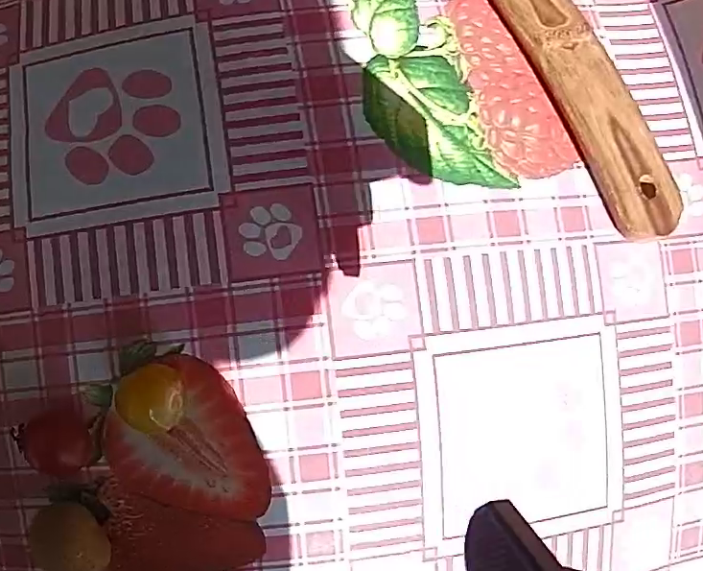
1. For this image, determine the depth of the red fruit at 57,440. (in cm) Reply in plain English.
It's roughly 16 centimeters from the lens.
2. Where along the depth axis is the green-brown fruit at 68,539, counting from the camera, in cm? Reply in plain English.
Estimated at 15 centimeters.
3. What distance separates the surface at 8,309 from the camera, in cm? Reply in plain English.
18 centimeters, roughly.
4. Am I right that the surface at 674,535 is closer to the camera than the yellow fruit at 148,397, or not?
No
